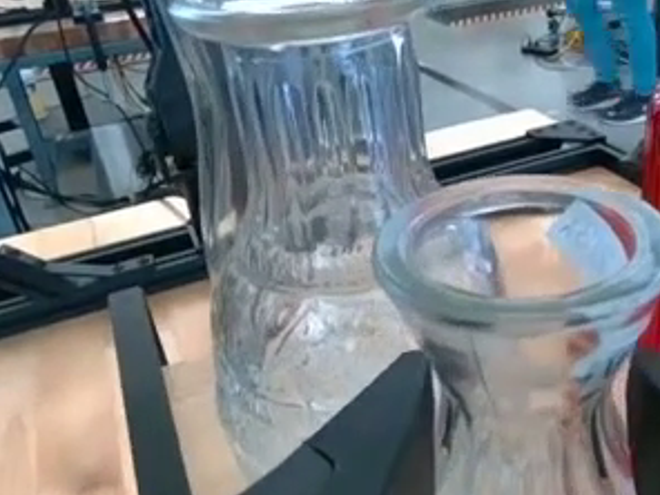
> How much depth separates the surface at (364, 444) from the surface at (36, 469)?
The surface at (36, 469) sits 390 mm further back.
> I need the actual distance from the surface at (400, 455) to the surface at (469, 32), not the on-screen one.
approx 4803 mm
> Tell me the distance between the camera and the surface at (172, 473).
Close to 178 mm.
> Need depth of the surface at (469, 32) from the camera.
Around 4579 mm.
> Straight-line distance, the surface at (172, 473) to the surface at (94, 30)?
Somewhere around 1665 mm.
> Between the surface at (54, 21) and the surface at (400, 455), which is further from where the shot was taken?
The surface at (54, 21) is farther.
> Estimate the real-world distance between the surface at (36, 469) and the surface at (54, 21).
1434 mm
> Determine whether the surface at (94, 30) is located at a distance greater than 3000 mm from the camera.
no
